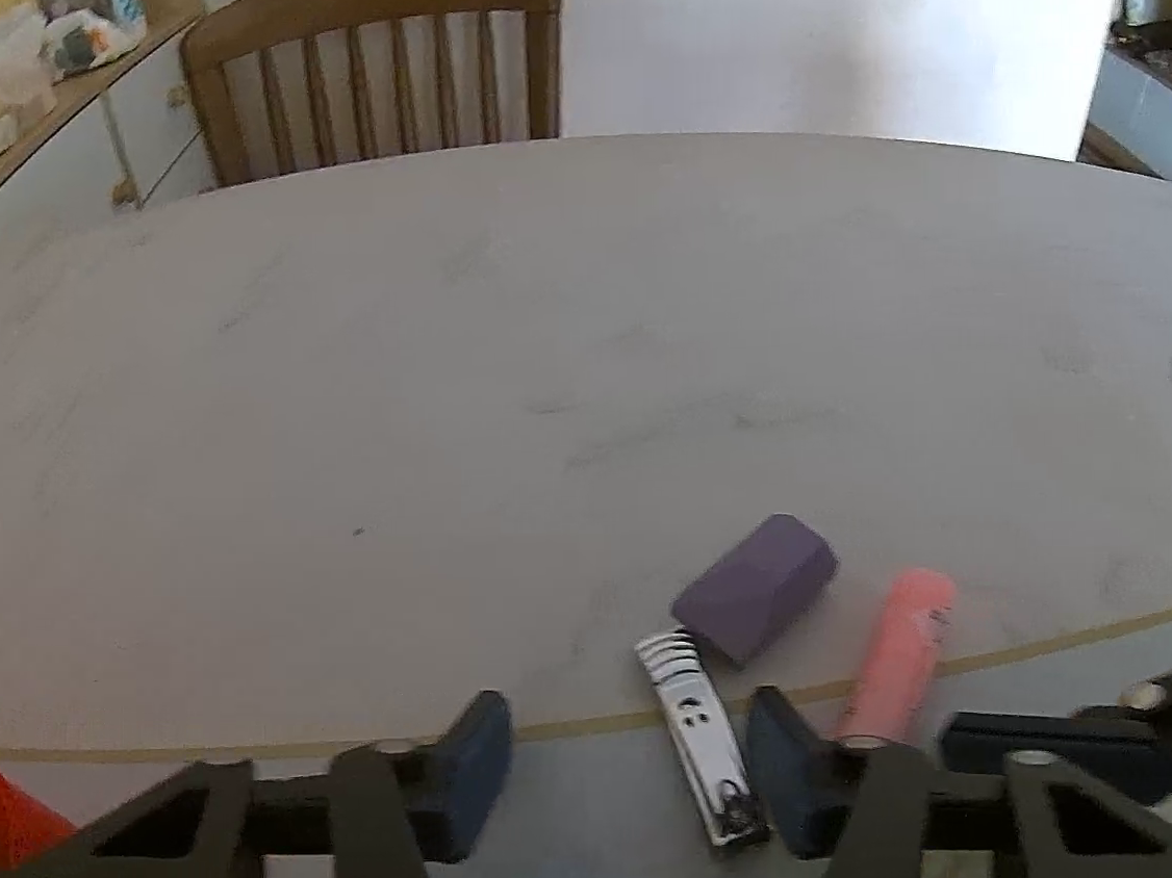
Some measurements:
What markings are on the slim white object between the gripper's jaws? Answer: It has black stripes across one end and a small simple face drawn in black.
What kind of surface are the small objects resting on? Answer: They are on a pale tabletop with a curved far edge and a thin tan line running across it.
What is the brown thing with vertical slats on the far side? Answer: A wooden chair
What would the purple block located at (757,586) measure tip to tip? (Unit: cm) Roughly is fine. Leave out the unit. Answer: 4
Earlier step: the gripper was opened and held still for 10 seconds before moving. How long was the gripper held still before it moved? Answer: 10 seconds
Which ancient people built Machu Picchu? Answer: Machu Picchu was built by the Inca.
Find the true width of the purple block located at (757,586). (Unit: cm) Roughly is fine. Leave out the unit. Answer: 2
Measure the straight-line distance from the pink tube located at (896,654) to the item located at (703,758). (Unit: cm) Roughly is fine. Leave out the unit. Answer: 5
